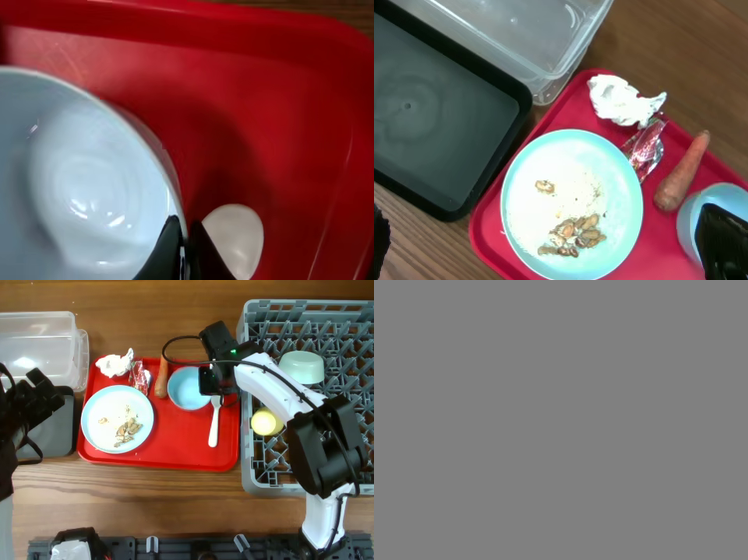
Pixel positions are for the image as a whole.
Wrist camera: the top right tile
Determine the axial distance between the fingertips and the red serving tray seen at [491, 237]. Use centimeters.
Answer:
20.9 cm
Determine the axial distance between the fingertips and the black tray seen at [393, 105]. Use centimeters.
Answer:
29.3 cm
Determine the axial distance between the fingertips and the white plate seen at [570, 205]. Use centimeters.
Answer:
24.2 cm
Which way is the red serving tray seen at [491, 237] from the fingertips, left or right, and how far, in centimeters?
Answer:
left 6.1 cm
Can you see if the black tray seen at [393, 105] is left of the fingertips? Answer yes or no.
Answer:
yes
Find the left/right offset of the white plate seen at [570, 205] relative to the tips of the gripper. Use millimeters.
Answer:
right 36 mm
